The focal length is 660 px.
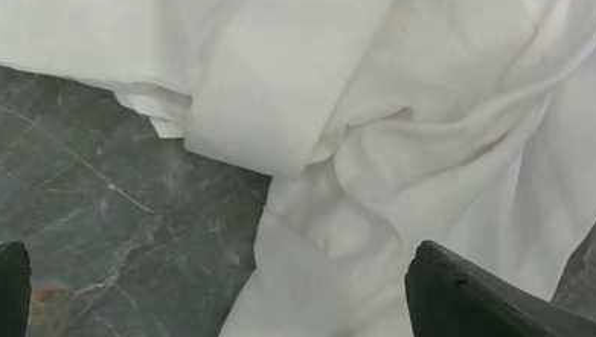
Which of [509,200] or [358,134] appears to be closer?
[358,134]

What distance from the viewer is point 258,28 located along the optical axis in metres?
0.217

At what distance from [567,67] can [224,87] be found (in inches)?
4.37

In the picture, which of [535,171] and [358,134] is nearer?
[358,134]

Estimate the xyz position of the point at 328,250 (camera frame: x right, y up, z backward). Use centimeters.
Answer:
(1.0, -2.9, -23.3)

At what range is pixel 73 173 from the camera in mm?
268

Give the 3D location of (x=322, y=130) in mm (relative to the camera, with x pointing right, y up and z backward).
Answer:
(7, 13, -220)

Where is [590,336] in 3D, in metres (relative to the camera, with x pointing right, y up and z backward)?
(0.040, -0.023, -0.095)

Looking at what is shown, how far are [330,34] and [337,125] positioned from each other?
30 millimetres

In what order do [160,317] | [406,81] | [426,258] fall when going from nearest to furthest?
1. [426,258]
2. [406,81]
3. [160,317]

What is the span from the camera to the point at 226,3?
0.772 feet

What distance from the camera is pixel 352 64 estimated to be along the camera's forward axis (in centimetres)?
21.6

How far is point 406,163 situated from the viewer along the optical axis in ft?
0.745

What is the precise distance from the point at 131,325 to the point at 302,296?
6.9 centimetres

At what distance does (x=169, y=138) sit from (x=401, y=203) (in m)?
0.103

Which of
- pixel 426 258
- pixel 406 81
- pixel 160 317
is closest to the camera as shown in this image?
pixel 426 258

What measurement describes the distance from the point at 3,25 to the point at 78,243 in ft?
0.303

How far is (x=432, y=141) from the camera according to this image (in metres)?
0.226

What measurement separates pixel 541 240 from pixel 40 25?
8.19 inches

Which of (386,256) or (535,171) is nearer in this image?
(386,256)

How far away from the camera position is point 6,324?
0.409ft

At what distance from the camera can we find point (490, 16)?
233 mm

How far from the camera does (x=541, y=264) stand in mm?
249
